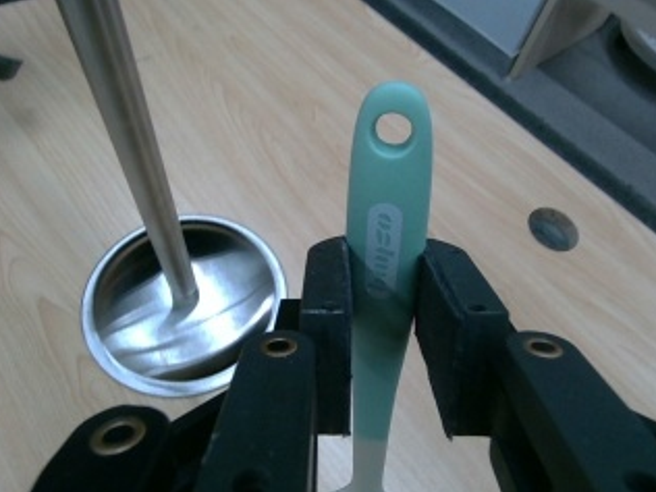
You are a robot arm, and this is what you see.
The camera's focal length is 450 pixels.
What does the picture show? A black gripper holds a utensil by its teal handle above a wood-grain surface, beside a round metal object with a long metal rod.
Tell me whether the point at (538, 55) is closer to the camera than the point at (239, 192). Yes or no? no
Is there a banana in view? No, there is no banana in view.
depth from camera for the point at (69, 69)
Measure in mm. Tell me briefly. 453 millimeters from the camera.
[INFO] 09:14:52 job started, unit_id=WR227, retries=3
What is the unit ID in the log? WR227
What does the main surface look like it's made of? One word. Wood
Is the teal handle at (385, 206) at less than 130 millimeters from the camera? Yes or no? yes
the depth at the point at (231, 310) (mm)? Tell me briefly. Somewhere near 336 millimeters.
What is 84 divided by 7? 84 divided by 7 is 12.
